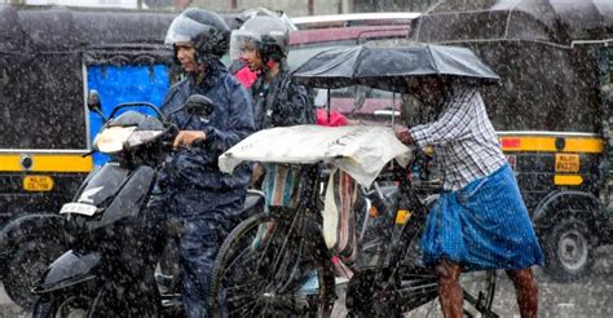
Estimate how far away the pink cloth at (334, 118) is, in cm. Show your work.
Opposite edges: (315, 116), (348, 120)
True span ≈ 24.5 cm
Apparent span = √((348 − 315)² + (120 − 116)²) = 33 px
Focal length ≈ 2240 px
Depth = focal length × true span ÷ apparent span = 2240 × 24.5 ÷ 33 = 1663.0 cm
